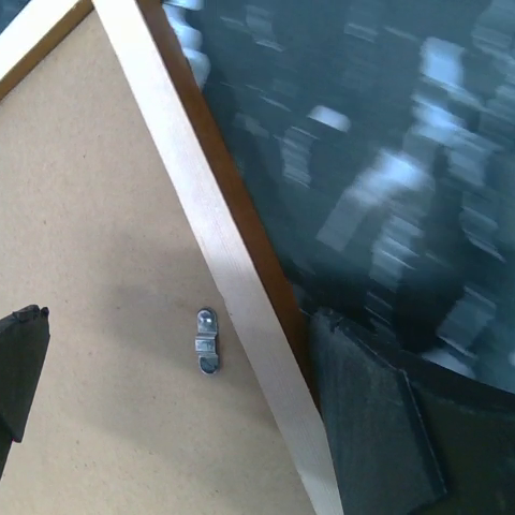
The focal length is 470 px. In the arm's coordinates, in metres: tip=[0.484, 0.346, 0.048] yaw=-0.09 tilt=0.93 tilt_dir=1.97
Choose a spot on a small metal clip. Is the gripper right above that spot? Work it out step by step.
Small metal clip: pixel (206, 337)
Spot straight below the gripper: (203, 308)
Offset right in the image ≈ 0.002 m
Offset up in the image ≈ -0.010 m
Image right, in the arm's axes = (cos(yaw), sin(yaw)) = (cos(-0.09), sin(-0.09)) = (0.996, -0.090)
Image up, in the arm's axes = (-sin(yaw), cos(yaw)) = (0.090, 0.996)
Move = offset right × image right + offset up × image up = 0.002 × (0.996, -0.090) + (-0.010) × (0.090, 0.996) = (0.001, -0.010) m
New position = tip + move = (0.484, 0.346) + (0.001, -0.010) = (0.485, 0.336) m
Distance to move = √(0.001² + (-0.010)²) = 0.010 m
Lined up (within 0.02 m)? 0.010 < 0.02, so yes
